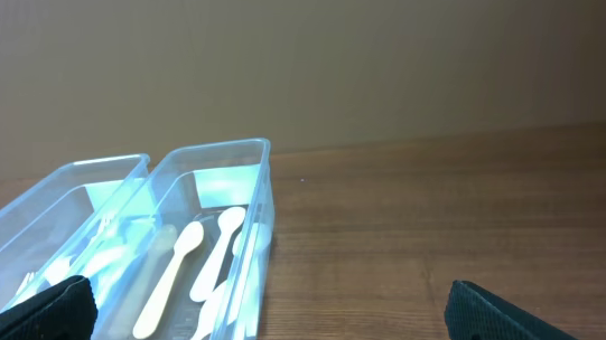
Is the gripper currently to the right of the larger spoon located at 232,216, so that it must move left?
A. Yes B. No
A.
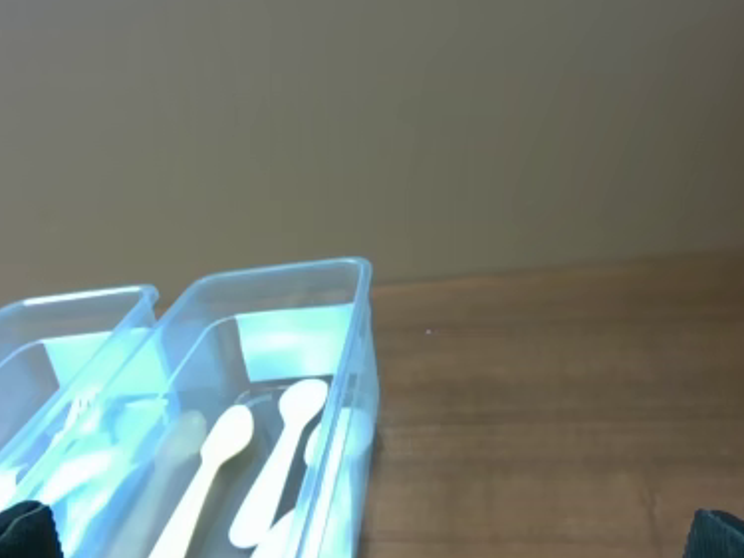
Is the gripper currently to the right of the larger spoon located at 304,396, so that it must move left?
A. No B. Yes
B.
